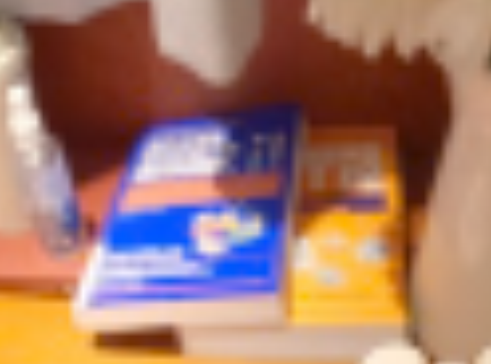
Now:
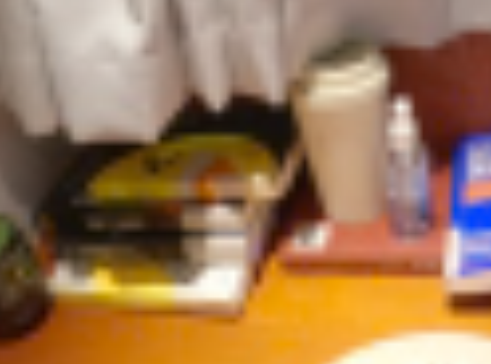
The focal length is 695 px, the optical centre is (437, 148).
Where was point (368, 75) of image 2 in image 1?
out of view
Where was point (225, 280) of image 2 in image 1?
out of view
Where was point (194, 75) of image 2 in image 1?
out of view
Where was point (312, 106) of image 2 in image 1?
out of view
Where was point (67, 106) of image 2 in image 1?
out of view
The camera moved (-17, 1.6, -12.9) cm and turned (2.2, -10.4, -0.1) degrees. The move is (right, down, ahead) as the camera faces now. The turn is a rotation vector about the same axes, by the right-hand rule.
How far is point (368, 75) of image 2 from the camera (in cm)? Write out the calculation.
Match in image 1: out of view, so can't triangulate
Depth by eye ≈ 57.7 cm
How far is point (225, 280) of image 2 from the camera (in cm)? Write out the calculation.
Match in image 1: out of view, so can't triangulate
Depth by eye ≈ 59.4 cm
